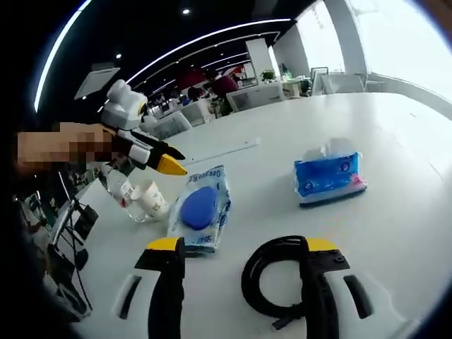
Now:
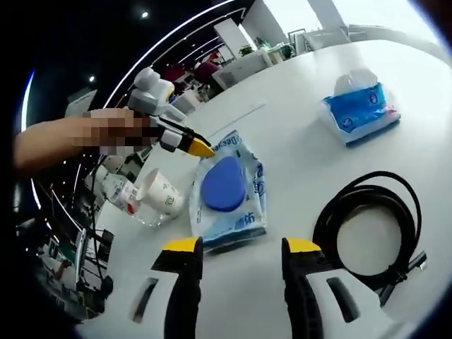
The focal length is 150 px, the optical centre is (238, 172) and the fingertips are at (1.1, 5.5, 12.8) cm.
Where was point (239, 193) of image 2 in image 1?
[207, 219]
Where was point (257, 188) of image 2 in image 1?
[220, 219]
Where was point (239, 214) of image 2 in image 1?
[202, 234]
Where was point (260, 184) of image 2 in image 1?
[224, 217]
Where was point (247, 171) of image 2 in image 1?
[219, 204]
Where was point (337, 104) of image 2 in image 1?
[304, 169]
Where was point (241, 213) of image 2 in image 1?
[203, 234]
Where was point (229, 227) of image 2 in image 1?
[193, 241]
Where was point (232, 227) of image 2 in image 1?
[195, 241]
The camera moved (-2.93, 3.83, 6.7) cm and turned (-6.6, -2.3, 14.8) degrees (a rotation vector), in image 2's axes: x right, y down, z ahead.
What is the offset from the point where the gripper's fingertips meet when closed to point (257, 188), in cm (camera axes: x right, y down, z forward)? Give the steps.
Match in image 1: (220, 219)
Lens distortion: small
With the camera's turn undone = (220, 219) rotated by (6.6, 2.3, -14.8) degrees = (236, 203)
Parallax in x = 236 - 257 = -21 px
Pixels from centre = 236 - 238 = -2 px
Depth = (focal length × move right - pixels from centre × move ahead) / parallax = (150 × (-2.93) - (-2) × 6.7) / (-21) = (-439.5 - (-13.4)) / (-21) = -426.1 / (-21) = 20.3 cm
Right of the camera = (x - centre x) × depth / focal length = (257 - 238) × 20.3 / 150 = 2.6 cm
Down from the camera = (y - centre y) × depth / focal length = (188 - 172) × 20.3 / 150 = 2.2 cm
From the fingertips = (right, down, depth) - fingertips = (2.6, 2.2, 20.3) - (1.1, 5.5, 12.8) = (1.5, -3.3, 7.5) cm
Between the fingers? no
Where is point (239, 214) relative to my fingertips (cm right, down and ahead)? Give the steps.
Match in image 1: (202, 234)
Lens distortion: too large to triangulate
Estimated depth ≈ 19.6 cm
Right of the camera ≈ 0.2 cm
Down from the camera ≈ 5.7 cm
From the fingertips = (right, down, depth) - fingertips = (0.2, 5.7, 19.6) - (1.1, 5.5, 12.8) = (-0.9, 0.2, 6.8) cm
Between the fingers? no
